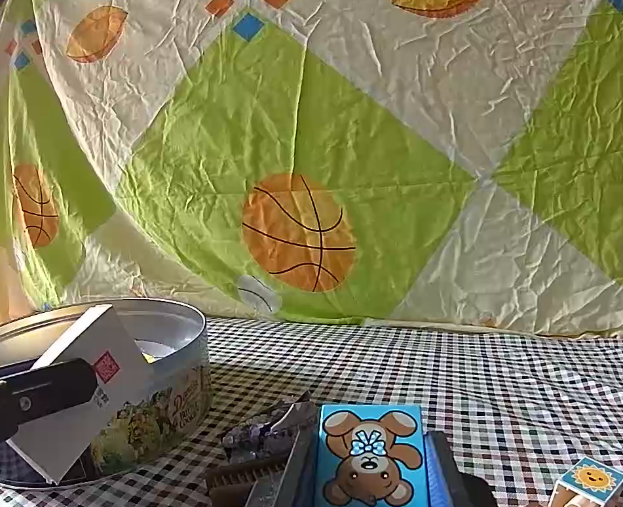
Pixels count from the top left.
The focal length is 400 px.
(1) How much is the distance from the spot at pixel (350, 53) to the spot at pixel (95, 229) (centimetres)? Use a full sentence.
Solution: Measured point to point, the spot at pixel (350, 53) and the spot at pixel (95, 229) are 48.5 cm apart.
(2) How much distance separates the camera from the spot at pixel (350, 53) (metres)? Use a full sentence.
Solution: The z-distance from the camera to the spot at pixel (350, 53) is 0.506 m.
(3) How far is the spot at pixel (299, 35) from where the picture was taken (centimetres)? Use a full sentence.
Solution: Looking through the camera, the spot at pixel (299, 35) is about 51.6 cm away.
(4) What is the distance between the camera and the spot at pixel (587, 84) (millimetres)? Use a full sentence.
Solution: The distance between the lens and the spot at pixel (587, 84) is 438 mm.
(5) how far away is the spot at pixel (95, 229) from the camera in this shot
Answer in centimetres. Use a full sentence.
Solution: The spot at pixel (95, 229) is at a depth of 62.7 cm.
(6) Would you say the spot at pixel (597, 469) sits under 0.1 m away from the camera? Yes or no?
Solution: no
